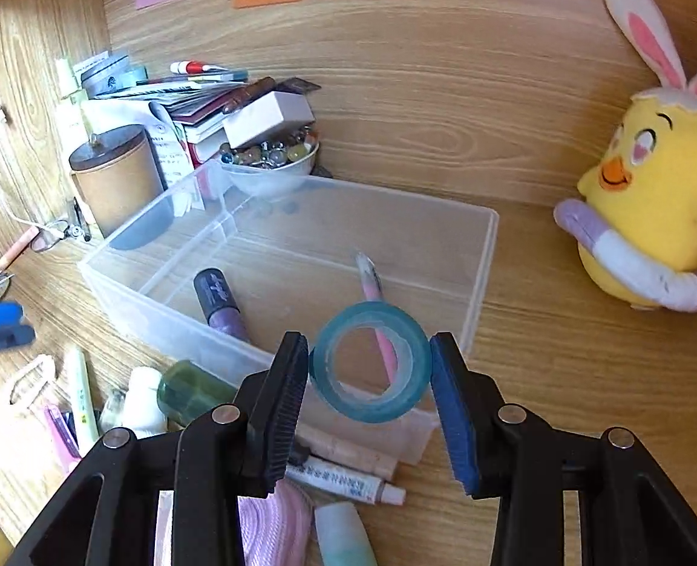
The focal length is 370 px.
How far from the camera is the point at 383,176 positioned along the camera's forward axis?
41.1 cm

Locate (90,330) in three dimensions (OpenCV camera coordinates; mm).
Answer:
(-230, 47, 275)

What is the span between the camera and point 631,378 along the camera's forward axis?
20.7 centimetres

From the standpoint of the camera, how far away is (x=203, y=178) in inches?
12.24

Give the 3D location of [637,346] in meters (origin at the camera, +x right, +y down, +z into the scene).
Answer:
(0.222, 0.055, 0.224)

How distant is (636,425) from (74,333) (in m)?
0.45

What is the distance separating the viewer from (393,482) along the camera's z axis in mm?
184

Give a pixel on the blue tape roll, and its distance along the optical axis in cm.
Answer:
(370, 372), 23.9 cm

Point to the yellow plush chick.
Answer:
[668, 195]

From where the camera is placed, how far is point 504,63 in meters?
0.28

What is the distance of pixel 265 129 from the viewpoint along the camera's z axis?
0.34 metres

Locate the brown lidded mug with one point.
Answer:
[114, 177]

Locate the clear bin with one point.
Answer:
[306, 244]

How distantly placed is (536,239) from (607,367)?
0.15 m

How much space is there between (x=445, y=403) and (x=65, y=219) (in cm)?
53.4

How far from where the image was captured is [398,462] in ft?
0.64

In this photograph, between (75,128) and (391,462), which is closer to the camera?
(391,462)

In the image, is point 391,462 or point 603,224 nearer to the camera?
point 391,462

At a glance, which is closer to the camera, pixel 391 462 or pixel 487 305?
pixel 391 462

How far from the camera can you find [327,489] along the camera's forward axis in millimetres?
175

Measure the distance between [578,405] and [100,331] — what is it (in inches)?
14.75
